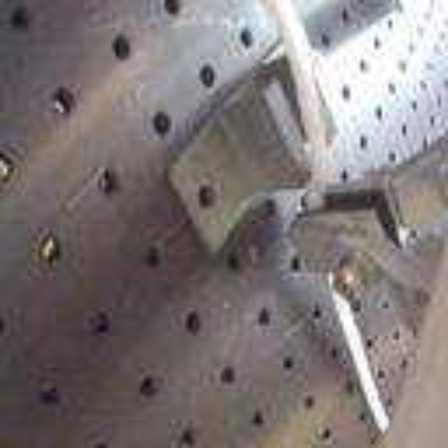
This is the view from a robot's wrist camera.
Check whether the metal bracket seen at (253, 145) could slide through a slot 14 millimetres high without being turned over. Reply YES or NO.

NO

